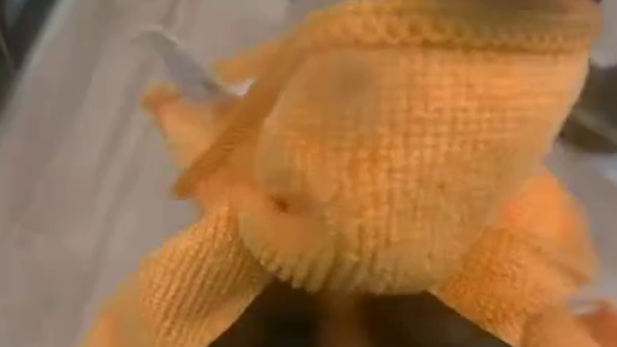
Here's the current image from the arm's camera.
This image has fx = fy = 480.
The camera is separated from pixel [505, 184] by 8.3 centimetres.
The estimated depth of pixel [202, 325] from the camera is 9.1 centimetres.
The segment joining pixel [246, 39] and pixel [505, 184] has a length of 24.3 centimetres.
